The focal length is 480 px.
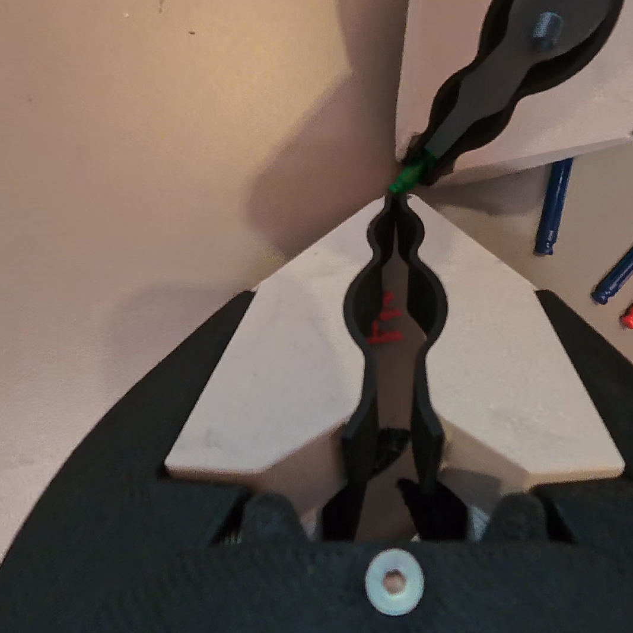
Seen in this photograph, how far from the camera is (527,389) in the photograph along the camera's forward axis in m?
0.072

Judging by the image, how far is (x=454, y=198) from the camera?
0.499ft

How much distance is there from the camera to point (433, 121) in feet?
0.376

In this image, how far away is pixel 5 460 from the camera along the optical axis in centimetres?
15.1

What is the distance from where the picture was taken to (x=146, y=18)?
0.128m

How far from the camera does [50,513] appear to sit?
7.0 centimetres

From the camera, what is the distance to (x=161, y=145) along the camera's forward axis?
0.449 feet

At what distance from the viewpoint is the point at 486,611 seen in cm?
4.9

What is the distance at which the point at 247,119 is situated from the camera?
0.138m
